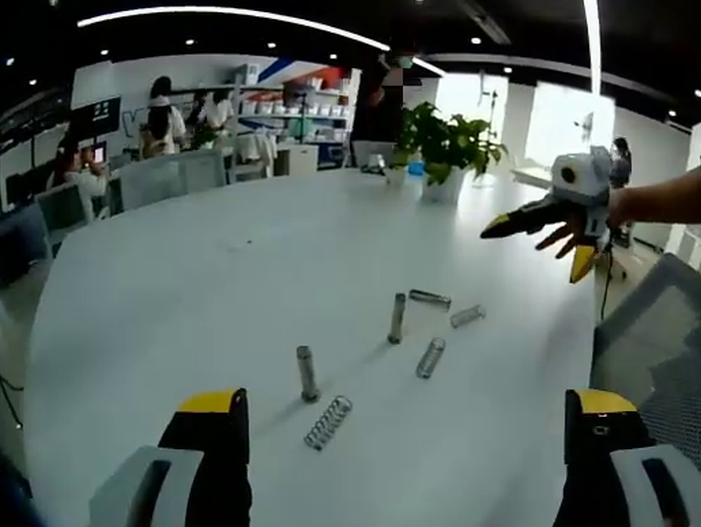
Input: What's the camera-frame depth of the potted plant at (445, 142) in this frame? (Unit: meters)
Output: approx. 0.767 meters
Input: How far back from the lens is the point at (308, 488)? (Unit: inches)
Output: approx. 6.2 inches
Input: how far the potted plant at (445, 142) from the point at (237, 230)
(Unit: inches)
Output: approx. 24.5 inches
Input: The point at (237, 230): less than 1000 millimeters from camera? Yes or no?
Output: yes
